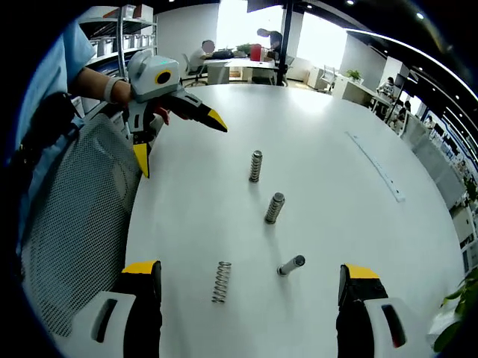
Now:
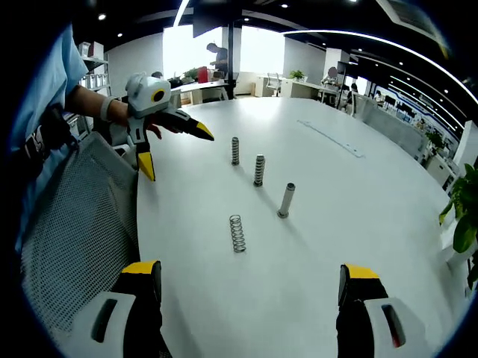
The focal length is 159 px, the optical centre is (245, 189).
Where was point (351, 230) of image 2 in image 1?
hidden
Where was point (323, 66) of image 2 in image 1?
[381, 73]
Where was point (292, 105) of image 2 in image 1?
[342, 109]
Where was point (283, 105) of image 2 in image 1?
[332, 106]
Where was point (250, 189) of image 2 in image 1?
[259, 222]
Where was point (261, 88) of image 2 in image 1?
[314, 78]
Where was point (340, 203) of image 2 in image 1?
hidden
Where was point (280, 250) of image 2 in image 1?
[261, 309]
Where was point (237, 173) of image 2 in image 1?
[251, 193]
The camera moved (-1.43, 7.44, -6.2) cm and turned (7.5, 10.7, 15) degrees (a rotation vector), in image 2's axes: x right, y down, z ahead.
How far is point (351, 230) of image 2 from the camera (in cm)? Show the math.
In image 1: hidden, so can't triangulate
Estimated depth: about 21.3 cm
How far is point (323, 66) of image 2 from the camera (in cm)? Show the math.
In image 1: (381, 73)
Lens distortion: too large to triangulate
Estimated depth: about 353.5 cm
